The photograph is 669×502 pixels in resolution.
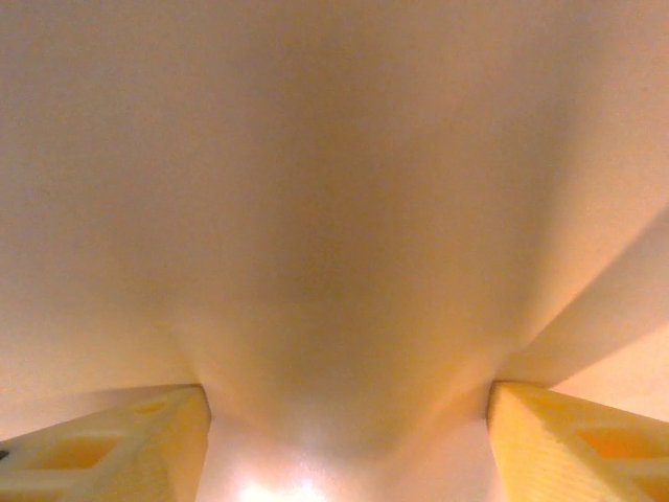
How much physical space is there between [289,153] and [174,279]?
0.033 m

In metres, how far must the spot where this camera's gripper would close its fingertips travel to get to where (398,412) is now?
0.012

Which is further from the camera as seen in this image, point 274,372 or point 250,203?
point 274,372

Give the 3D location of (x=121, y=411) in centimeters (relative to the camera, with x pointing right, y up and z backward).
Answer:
(-4.2, -3.0, -7.7)

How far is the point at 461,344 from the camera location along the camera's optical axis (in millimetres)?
83

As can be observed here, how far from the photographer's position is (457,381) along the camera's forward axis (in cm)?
8.8

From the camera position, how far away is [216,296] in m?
0.077

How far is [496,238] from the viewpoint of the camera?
0.070 metres

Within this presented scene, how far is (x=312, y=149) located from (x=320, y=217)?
1.2cm

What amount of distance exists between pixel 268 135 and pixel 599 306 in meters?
0.069

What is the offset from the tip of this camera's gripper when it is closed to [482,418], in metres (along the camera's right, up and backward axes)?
(0.032, -0.004, -0.002)

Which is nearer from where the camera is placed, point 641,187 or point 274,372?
point 641,187

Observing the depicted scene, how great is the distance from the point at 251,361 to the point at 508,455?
0.186 feet

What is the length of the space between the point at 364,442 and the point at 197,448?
39 millimetres

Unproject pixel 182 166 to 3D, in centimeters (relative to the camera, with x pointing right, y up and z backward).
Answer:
(-2.5, 1.3, -6.4)

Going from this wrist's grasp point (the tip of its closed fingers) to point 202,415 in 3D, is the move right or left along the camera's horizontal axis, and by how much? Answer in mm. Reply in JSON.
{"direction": "left", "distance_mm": 32}

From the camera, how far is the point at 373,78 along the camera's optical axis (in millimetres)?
57

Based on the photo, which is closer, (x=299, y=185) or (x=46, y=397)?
(x=299, y=185)

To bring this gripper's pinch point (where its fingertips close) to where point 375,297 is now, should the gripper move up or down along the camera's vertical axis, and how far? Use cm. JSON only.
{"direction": "up", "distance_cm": 2.6}

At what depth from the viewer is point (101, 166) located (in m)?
0.064

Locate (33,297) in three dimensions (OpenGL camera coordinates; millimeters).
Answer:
(-58, -9, -77)

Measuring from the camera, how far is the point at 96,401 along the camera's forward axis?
0.304ft

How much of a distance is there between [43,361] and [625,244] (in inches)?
4.59

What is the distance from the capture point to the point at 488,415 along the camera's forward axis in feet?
0.308

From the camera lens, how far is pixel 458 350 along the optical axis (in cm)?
8.4
